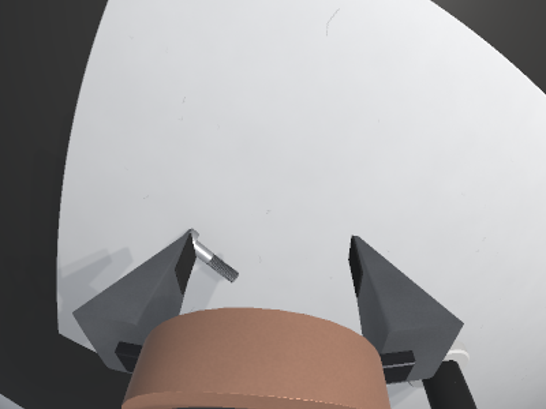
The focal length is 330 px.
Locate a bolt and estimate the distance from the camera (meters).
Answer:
(212,258), 0.282 meters

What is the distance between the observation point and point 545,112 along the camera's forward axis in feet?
0.723

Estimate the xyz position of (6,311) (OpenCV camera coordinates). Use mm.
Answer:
(-1901, 826, 1729)

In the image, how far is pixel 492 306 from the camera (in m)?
0.333

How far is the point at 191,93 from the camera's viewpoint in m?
0.230

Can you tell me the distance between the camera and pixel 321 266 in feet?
0.986

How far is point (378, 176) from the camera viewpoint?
0.256 metres

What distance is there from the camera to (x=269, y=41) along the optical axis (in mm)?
211

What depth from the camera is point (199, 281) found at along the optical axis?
0.315 meters

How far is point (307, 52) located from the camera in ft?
0.700

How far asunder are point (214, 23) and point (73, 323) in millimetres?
408

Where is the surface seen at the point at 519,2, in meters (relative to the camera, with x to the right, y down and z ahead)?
(0.916, -0.725, 0.797)
